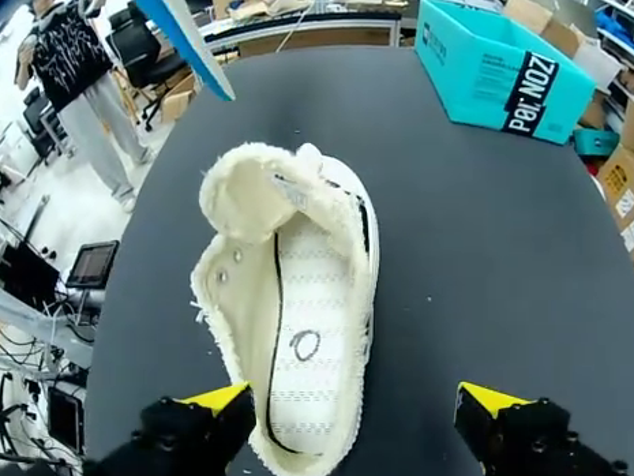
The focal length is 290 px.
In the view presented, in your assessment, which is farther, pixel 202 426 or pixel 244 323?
pixel 244 323

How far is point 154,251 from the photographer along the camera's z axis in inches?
11.48

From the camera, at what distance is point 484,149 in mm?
330

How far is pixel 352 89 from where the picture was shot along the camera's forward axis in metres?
0.43

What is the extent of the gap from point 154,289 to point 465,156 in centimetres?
39.6

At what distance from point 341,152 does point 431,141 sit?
120mm

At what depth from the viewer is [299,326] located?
207mm

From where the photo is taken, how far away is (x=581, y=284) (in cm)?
20.9

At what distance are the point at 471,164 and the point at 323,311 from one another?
0.26 metres

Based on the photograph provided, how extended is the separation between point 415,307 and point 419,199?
120mm

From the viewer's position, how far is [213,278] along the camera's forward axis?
15.6cm

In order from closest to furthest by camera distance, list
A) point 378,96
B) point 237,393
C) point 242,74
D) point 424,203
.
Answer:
point 237,393, point 424,203, point 378,96, point 242,74

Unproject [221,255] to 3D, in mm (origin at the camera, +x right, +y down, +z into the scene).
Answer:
(-56, 9, 161)

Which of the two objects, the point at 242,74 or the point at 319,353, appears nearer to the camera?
the point at 319,353

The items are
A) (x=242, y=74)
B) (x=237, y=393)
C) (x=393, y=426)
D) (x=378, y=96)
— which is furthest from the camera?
(x=242, y=74)

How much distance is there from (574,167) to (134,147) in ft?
6.96

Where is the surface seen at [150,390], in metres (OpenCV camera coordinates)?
(-0.160, 0.132, 0.205)

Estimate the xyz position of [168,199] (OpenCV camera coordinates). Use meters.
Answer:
(-0.193, -0.054, 0.335)

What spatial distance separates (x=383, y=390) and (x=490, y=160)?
12.22 inches

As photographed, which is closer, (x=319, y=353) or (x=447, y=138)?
(x=319, y=353)

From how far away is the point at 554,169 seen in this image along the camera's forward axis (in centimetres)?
30.7

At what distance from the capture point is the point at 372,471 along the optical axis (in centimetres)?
15.5

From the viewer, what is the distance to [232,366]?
15.3 cm
